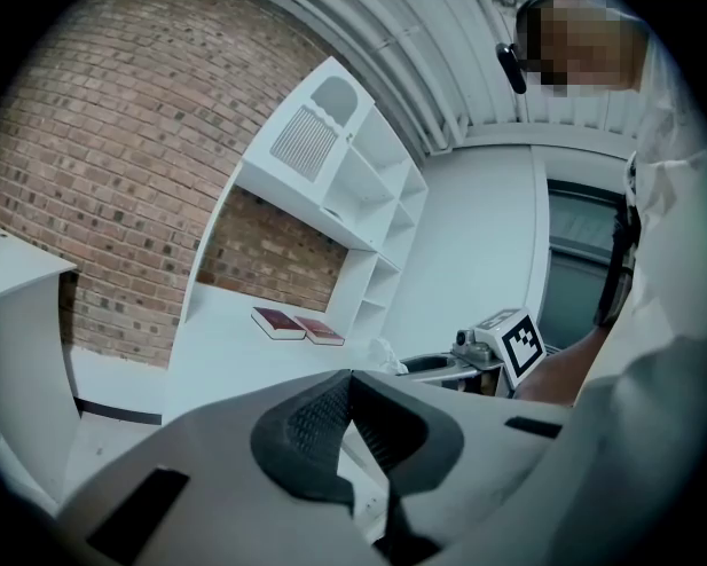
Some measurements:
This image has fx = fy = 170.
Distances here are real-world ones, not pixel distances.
Between the spot at pixel (233, 386) and the spot at pixel (455, 142), the distance is 202.5 centimeters.
From the look of it, the spot at pixel (455, 142) is 114.3 centimeters from the camera.
A straight line from the spot at pixel (460, 319) to the spot at pixel (486, 287) would be 28.7 centimeters long.
The depth of the spot at pixel (441, 401) is 6.0 centimeters.
From the look of it, the spot at pixel (486, 287) is 101.7 centimeters from the camera.
Relative to the camera, the spot at pixel (356, 252) sits at a depth of 99.3 centimeters.
In camera coordinates, the spot at pixel (233, 386) has a depth of 27.5 centimeters.
